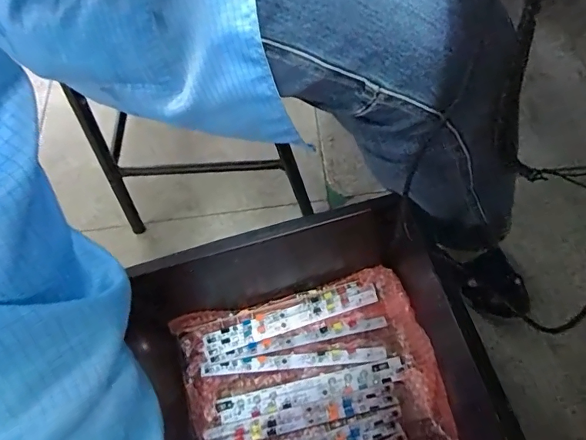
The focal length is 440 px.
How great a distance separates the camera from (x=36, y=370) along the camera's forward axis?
0.685ft

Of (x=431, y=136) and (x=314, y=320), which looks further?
(x=314, y=320)

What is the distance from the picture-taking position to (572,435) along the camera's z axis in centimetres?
61.7

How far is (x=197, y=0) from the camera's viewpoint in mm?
329

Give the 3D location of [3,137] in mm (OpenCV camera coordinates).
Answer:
(-114, -32, 186)

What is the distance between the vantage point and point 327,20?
319 mm

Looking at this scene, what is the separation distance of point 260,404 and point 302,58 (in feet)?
1.736

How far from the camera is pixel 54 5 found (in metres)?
0.330

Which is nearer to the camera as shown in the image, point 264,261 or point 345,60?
point 345,60

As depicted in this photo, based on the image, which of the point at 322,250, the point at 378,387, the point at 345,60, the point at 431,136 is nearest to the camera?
the point at 345,60

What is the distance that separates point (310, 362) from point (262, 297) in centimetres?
13.5

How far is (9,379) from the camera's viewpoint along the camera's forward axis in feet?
0.662

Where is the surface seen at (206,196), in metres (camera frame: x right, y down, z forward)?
(-0.170, -0.047, 0.902)

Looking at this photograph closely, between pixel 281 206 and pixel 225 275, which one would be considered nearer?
pixel 225 275

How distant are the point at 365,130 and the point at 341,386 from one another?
43.1 centimetres

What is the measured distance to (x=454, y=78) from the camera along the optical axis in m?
0.324

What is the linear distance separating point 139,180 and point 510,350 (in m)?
0.716

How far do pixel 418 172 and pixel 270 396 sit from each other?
17.03 inches

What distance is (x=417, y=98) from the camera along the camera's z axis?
0.333 meters

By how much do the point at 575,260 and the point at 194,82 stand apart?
27.25 inches

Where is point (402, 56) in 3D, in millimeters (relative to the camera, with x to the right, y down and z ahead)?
(80, -118, 320)

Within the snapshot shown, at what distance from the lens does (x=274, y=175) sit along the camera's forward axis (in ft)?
2.892

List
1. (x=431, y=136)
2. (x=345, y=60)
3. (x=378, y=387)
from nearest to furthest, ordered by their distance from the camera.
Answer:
(x=345, y=60), (x=431, y=136), (x=378, y=387)
